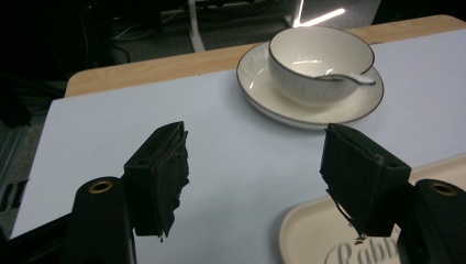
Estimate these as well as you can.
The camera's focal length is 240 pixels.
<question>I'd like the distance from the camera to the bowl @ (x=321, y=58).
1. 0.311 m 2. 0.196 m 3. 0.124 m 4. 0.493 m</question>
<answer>1</answer>
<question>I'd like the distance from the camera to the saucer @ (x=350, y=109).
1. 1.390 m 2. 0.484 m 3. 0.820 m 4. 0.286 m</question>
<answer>4</answer>
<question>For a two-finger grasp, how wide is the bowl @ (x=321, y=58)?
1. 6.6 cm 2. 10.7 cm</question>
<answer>2</answer>
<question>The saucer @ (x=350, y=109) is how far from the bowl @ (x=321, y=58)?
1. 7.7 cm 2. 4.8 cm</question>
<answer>1</answer>
